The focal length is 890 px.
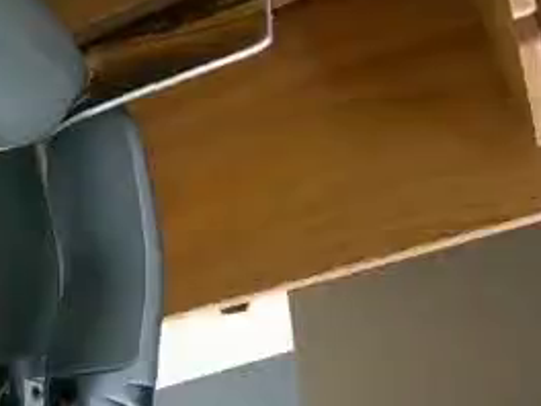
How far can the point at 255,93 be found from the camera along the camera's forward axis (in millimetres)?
199

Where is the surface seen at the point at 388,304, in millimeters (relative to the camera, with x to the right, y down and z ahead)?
(42, 38, 341)

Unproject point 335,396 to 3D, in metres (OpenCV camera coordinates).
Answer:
(0.022, 0.069, 0.321)

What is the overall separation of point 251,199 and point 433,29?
4.9 cm

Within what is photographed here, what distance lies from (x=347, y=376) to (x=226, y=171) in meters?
0.155

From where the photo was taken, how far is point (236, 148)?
194 millimetres

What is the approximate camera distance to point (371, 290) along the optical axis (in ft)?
1.143

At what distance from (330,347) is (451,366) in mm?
44

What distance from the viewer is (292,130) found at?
19.2 cm

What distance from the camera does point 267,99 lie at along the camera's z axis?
0.198m

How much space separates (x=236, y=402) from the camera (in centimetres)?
317.1

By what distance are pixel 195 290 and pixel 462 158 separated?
0.056 metres

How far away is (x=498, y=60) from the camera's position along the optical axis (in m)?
0.179

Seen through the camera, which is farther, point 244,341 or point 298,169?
point 244,341

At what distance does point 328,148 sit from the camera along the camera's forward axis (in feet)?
0.615

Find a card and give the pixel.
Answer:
(169, 46)
